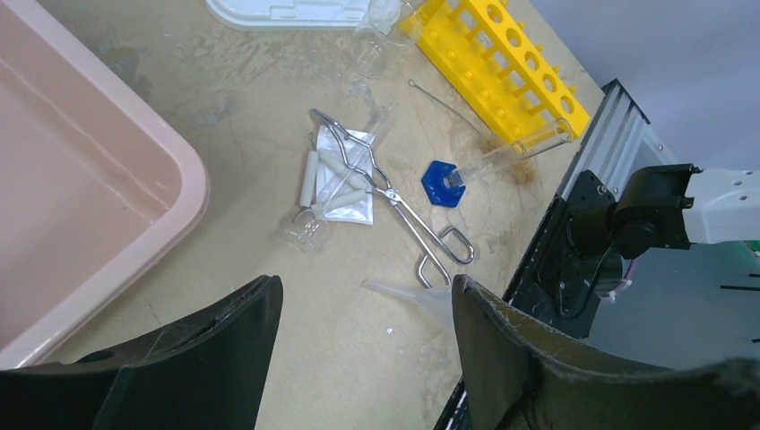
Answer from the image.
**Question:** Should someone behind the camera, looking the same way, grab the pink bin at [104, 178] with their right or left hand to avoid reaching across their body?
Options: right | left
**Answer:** left

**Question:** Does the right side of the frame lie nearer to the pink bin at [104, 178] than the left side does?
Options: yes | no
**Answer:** no

